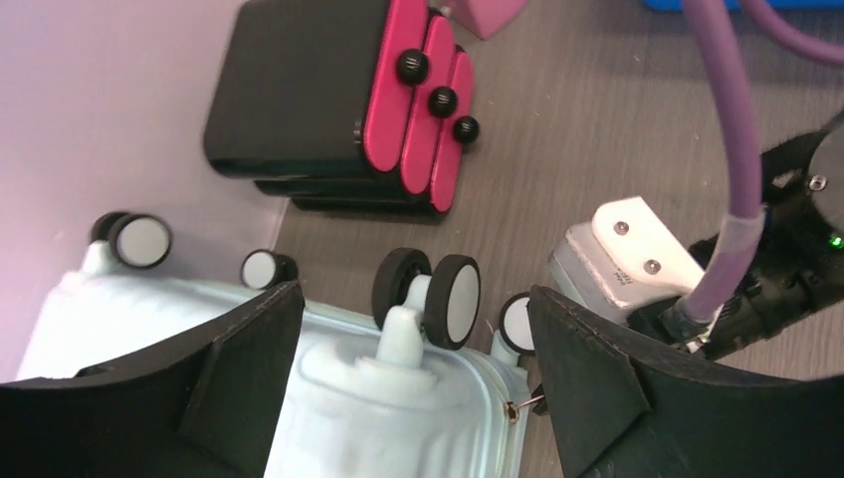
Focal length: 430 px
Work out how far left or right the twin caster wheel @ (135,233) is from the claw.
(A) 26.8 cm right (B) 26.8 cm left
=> B
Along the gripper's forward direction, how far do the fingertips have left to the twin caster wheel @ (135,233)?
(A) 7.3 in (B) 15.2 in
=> A
